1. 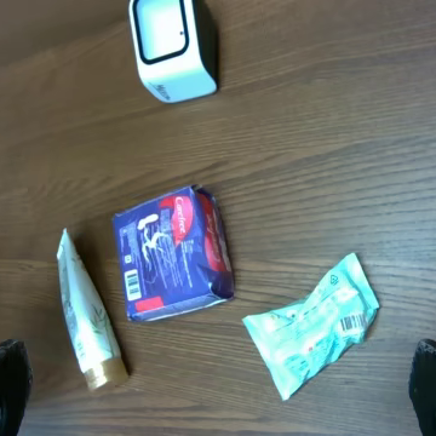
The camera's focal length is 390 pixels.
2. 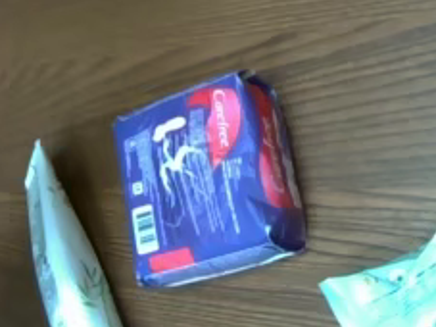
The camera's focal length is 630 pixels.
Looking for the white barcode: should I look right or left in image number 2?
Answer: left
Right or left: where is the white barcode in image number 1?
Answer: left
